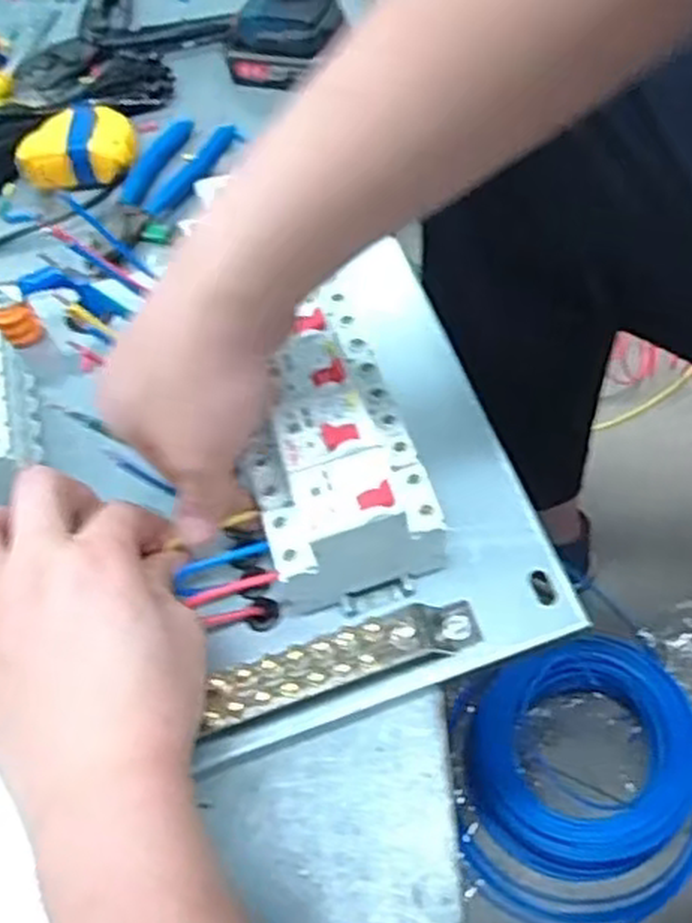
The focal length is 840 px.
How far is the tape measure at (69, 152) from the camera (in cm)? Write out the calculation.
Endpoints: (15, 149), (138, 149)
True size ~ 9.1 cm
Size in pixels = 138 - 15 = 123 px
Depth = focal length * true size / size in pixels = 840 * 9.1 / 123 = 62.1 cm
